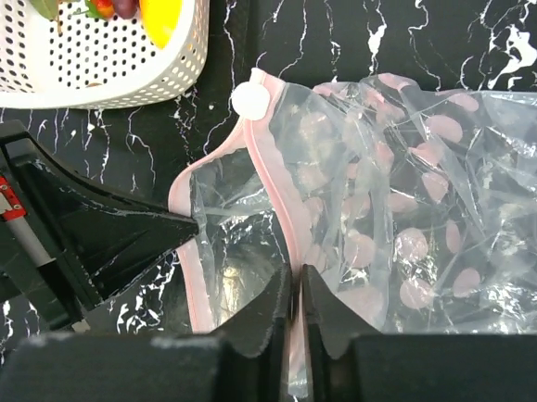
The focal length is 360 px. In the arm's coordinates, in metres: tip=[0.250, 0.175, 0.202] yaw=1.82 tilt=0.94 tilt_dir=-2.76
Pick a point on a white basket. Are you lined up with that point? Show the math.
White basket: pixel (48, 69)
Where the gripper would land if it went straight down: (296, 273)
Offset right in the picture ≈ -0.299 m
Offset up in the picture ≈ 0.200 m
Picture right, in the arm's axes = (cos(yaw), sin(yaw)) = (cos(1.82), sin(1.82)) = (-0.247, 0.969)
Picture up, in the arm's axes = (-sin(yaw), cos(yaw)) = (-0.969, -0.247)
Move = offset right × picture right + offset up × picture up = -0.299 × (-0.247, 0.969) + 0.200 × (-0.969, -0.247) = (-0.120, -0.339) m
New position = tip + move = (0.250, 0.175) + (-0.120, -0.339) = (0.130, -0.164) m
Length of the move = √((-0.120)² + (-0.339)²) = 0.360 m
Lined up (within 0.02 m)? 0.360 ≥ 0.02, so no
